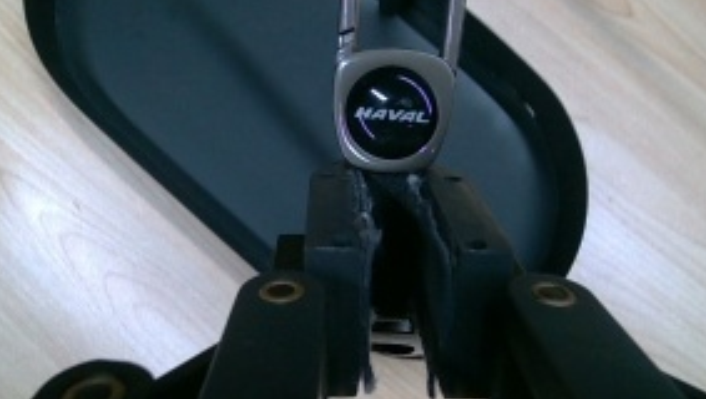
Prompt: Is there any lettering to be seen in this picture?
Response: Yes, it reads HAVAL.

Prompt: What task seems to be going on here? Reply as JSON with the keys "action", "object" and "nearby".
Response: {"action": "gripping or positioning around an object, perhaps to pick it up or put it down", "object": "metal keychain", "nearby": "dark tray"}

Prompt: Range to the tray at (190, 41)? Answer in a sentence.
Response: In camera coordinates, the tray at (190, 41) has a depth of 274 millimetres.

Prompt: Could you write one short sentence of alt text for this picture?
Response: A black gripper at a metal HAVAL keychain, with a dark tray on a pale wood-grain surface.

Prompt: Find out if point (106, 288) is farther than 100 millimetres from the camera
(yes/no)
Response: Yes.

